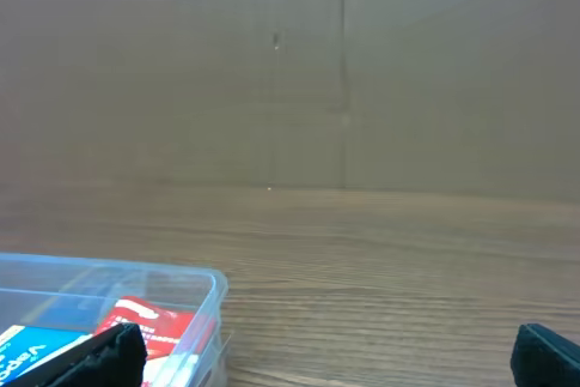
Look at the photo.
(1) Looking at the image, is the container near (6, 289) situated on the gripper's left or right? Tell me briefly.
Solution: Measured against the claw, the container near (6, 289) lies left.
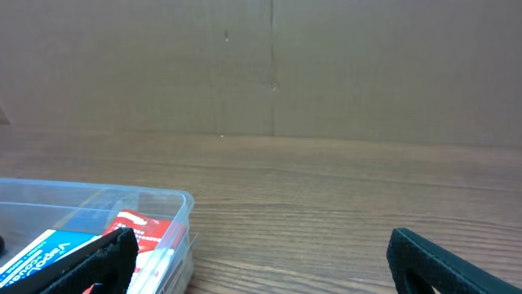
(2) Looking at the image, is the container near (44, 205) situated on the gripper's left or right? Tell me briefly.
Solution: Measured against the claw, the container near (44, 205) lies left.
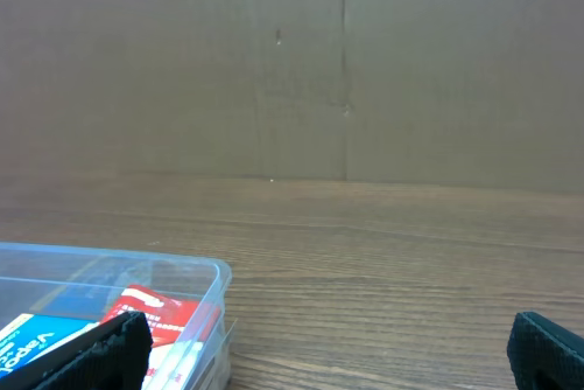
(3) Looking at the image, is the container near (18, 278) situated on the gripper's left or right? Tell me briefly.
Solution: Measured against the claw, the container near (18, 278) lies left.
